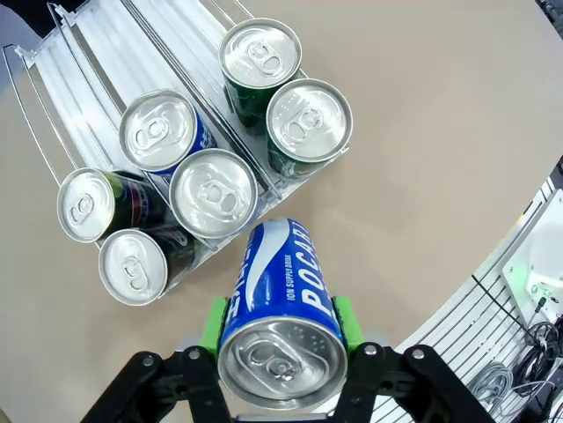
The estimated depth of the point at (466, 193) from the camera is 34 cm.
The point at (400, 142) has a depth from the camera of 33 cm.
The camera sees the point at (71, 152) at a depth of 31 cm.
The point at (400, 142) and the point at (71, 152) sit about 38 cm from each other.
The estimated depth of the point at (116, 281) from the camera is 19 cm.
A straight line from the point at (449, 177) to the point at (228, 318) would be 32 cm long.
